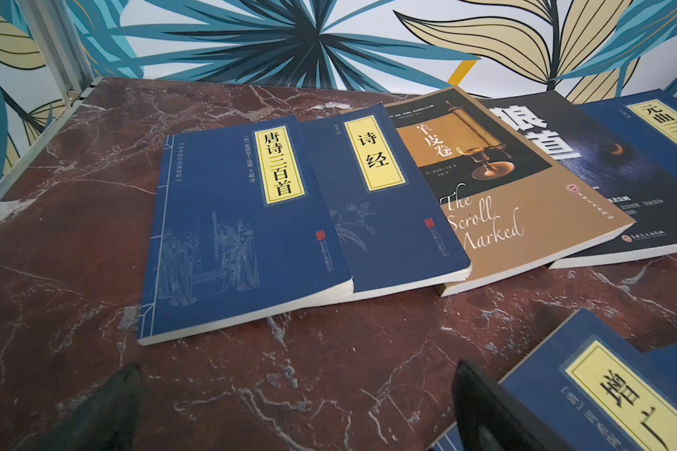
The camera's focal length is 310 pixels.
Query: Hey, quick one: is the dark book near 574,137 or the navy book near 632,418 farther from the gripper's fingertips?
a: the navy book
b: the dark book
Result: b
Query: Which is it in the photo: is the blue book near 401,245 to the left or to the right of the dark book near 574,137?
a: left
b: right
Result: a
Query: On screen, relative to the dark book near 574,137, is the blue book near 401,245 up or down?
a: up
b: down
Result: b
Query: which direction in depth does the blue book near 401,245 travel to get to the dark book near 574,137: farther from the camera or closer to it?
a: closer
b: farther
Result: b
